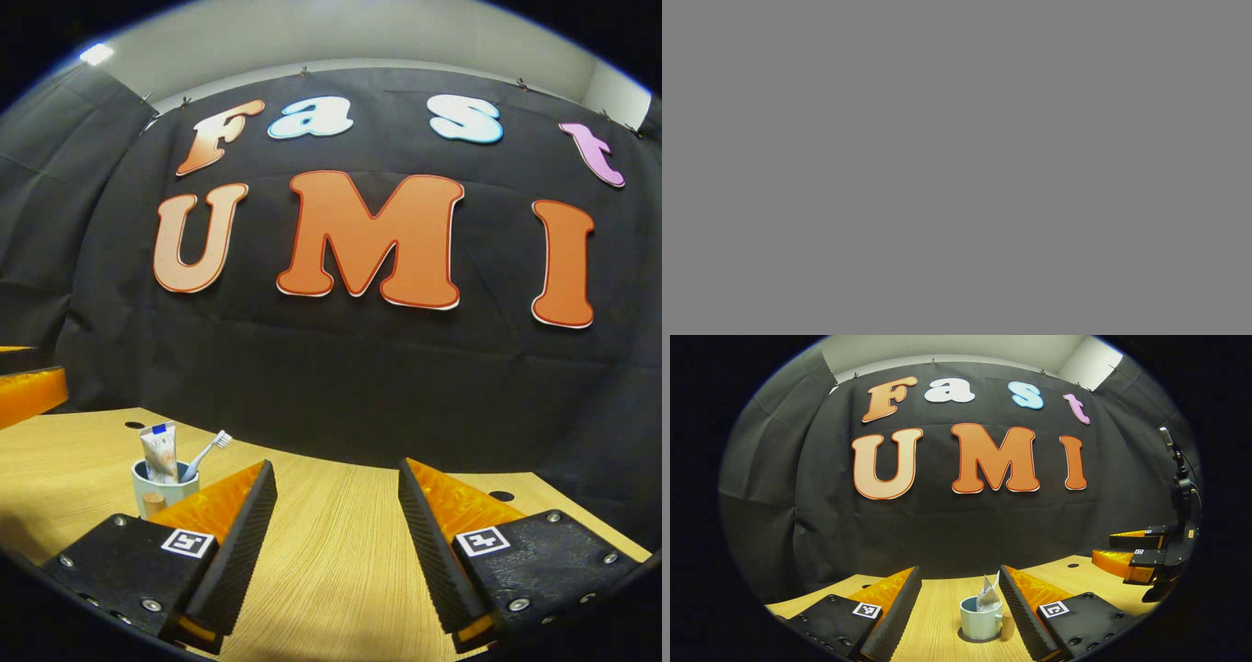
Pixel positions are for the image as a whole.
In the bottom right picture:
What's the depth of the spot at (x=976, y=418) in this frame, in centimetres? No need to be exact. 68 cm
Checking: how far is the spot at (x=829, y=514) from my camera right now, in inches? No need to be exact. 22 in
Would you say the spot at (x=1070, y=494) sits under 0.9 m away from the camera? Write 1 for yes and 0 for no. 1
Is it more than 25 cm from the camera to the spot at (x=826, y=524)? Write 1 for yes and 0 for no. 1
